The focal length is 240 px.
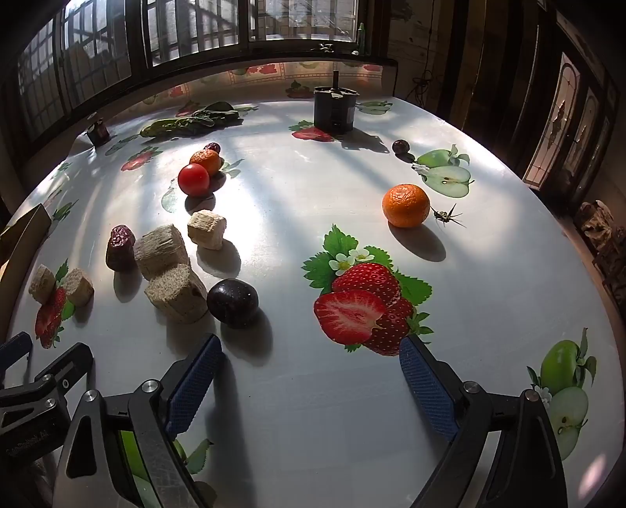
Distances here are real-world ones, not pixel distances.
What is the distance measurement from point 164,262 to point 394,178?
210 millimetres

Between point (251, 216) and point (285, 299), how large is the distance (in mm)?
77

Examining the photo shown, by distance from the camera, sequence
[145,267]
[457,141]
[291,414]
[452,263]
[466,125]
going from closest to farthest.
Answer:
[291,414] → [145,267] → [452,263] → [457,141] → [466,125]

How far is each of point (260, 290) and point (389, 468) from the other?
11.8cm

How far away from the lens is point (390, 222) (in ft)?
0.57

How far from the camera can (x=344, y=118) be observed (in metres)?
0.27

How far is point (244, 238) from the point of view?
0.528 feet

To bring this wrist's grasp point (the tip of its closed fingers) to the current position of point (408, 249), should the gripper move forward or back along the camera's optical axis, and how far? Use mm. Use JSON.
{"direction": "forward", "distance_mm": 28}

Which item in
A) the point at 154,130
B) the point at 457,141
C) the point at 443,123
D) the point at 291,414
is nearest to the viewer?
the point at 291,414

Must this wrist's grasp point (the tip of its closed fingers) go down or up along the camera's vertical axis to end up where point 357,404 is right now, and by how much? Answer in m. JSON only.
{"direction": "down", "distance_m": 0.026}

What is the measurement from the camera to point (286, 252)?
0.15 metres

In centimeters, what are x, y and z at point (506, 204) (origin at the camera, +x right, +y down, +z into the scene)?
(18.8, -6.3, 16.5)

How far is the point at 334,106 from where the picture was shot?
0.846 ft

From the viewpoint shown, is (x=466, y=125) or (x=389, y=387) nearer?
(x=389, y=387)

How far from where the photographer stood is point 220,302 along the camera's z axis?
111mm

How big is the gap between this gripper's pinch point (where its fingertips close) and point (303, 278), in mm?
34

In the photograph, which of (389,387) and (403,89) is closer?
(389,387)

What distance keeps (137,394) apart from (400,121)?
43.0 cm

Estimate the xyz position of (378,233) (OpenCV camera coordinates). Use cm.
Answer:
(5.0, -2.6, 16.6)

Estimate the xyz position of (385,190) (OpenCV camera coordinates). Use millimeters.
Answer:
(69, -72, 201)

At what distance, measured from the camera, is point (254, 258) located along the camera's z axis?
150 millimetres

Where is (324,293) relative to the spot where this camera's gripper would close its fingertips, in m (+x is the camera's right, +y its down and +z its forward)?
(0.008, -0.023, 0.006)

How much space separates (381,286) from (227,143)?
260 mm

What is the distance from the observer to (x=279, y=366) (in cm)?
11.0

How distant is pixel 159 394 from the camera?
0.06m

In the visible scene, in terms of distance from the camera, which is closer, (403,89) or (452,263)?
(452,263)

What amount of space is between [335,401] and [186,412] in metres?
0.07
